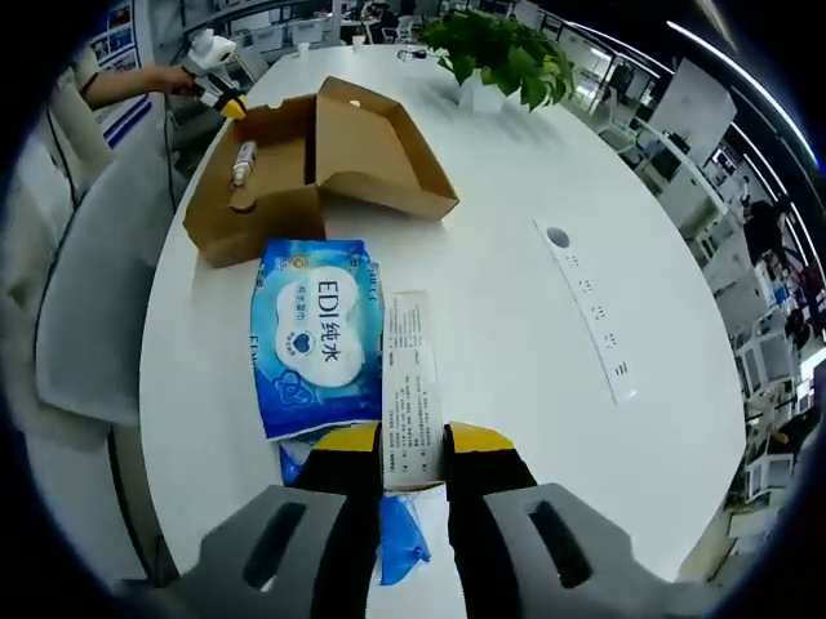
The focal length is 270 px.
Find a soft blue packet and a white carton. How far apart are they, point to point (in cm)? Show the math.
Soft blue packet: pixel (316, 302), depth ≈ 22.4 cm
White carton: pixel (411, 412), depth ≈ 11.0 cm
Difference in the image plane ≈ 9.5 cm
Depth difference = 22.4 - 11.0 = 11.4 cm
Total distance = sqrt(difference in the image plane^2 + depth difference^2) = sqrt(9.5^2 + 11.4^2) = 14.8 cm
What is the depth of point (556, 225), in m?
0.371
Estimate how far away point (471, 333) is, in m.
0.273
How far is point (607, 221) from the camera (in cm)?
40.6
